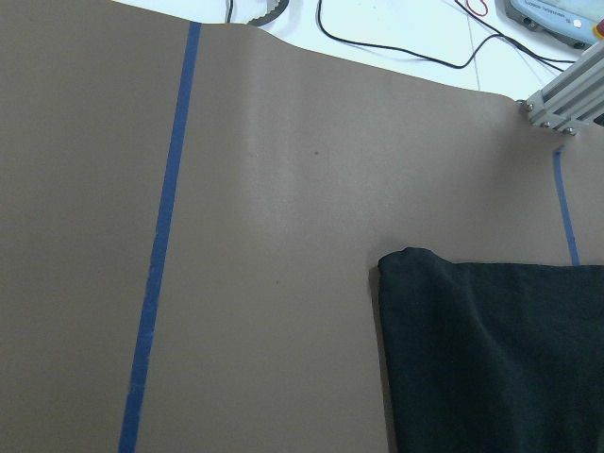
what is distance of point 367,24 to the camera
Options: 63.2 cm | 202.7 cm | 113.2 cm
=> 63.2 cm
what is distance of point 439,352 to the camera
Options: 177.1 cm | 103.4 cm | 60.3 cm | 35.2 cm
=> 35.2 cm
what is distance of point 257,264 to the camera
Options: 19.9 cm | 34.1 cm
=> 34.1 cm
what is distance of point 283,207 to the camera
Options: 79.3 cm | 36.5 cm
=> 36.5 cm
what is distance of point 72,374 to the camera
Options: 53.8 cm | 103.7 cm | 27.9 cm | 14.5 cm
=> 27.9 cm
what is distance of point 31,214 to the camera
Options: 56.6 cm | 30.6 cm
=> 30.6 cm
